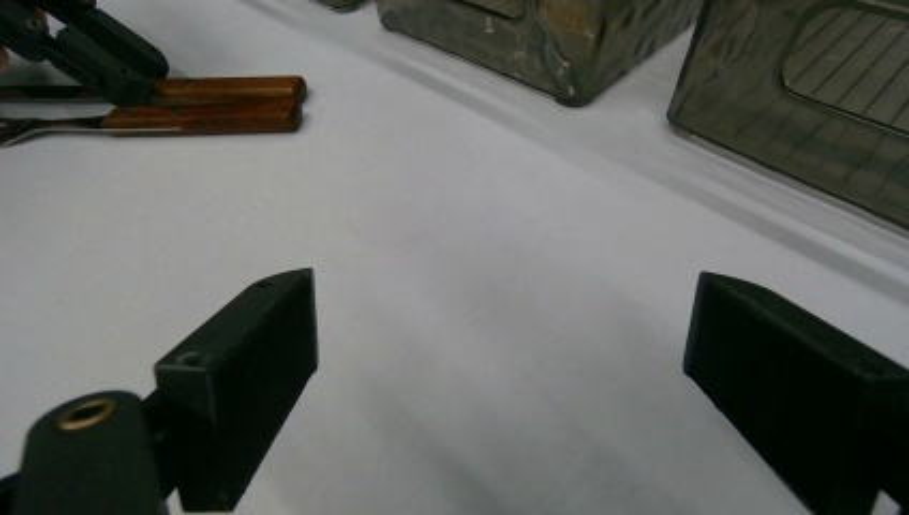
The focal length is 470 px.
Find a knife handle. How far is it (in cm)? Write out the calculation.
Location: (256, 116)
Opposite edges: (101, 123), (300, 116)
Size in pixels = √((300 - 101)² + (123 - 116)²) = 199 px
Real size ≈ 9.9 cm
Depth = focal length · real size / size in pixels = 470 · 9.9 / 199 = 23.4 cm
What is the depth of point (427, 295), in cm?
15.7
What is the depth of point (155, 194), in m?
0.203
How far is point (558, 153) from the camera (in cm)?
19.7
